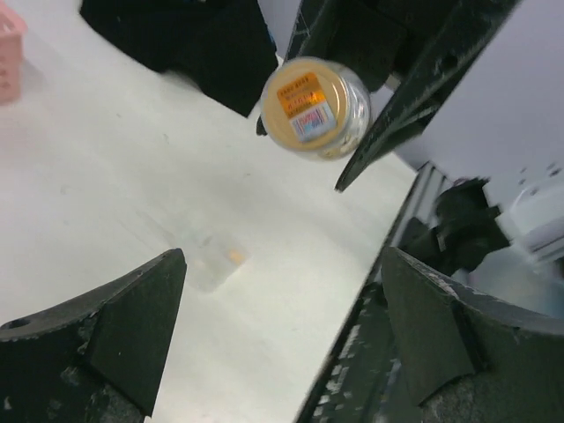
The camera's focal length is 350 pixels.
How far must the end effector move forward until its tips are level with the container at (314, 100)?
Options: 3 cm | 4 cm
4 cm
Does the hand's line of travel pass the container at (314, 100) at a distance of 2.1 cm or less?
Options: No | Yes
No
